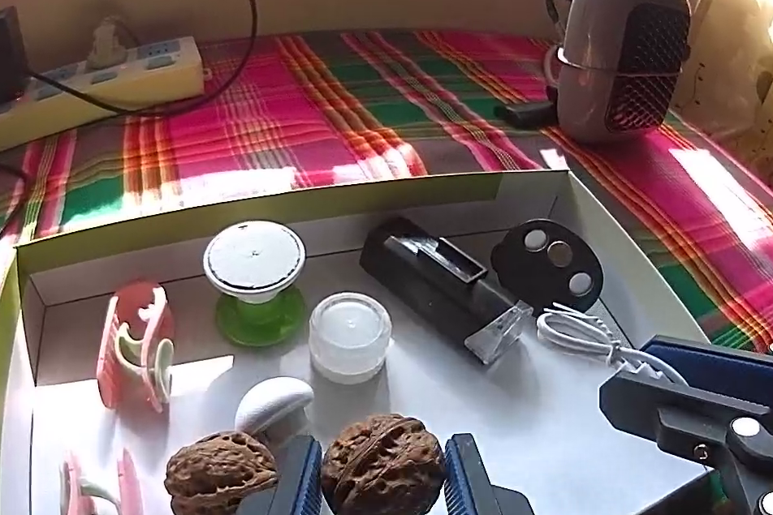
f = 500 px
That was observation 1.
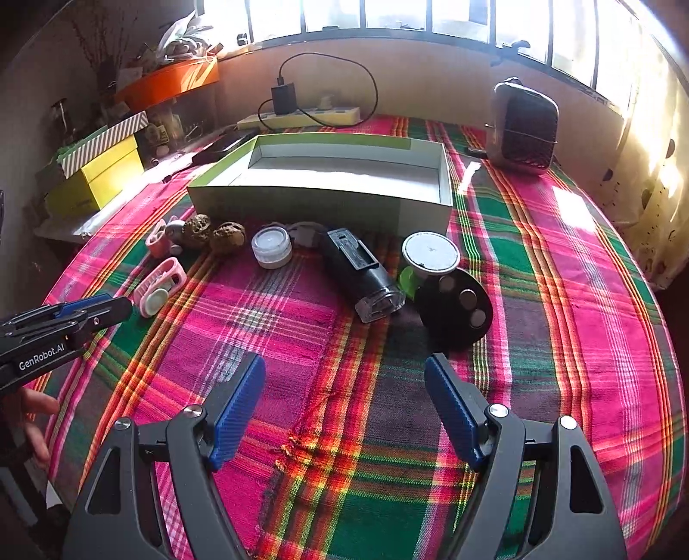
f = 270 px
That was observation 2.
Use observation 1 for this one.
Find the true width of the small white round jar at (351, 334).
The estimated width of the small white round jar at (351, 334) is 2.7 cm.
